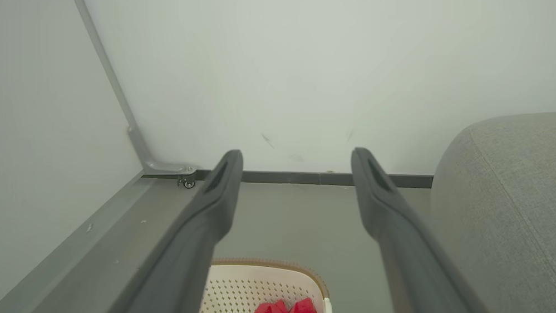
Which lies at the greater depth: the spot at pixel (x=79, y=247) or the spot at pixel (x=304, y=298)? The spot at pixel (x=79, y=247).
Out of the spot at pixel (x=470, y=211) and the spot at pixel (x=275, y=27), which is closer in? The spot at pixel (x=470, y=211).
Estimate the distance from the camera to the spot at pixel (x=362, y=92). 719 mm.
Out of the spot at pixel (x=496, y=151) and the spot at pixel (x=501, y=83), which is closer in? The spot at pixel (x=496, y=151).
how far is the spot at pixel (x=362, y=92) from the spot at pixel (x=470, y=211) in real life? 427 mm.
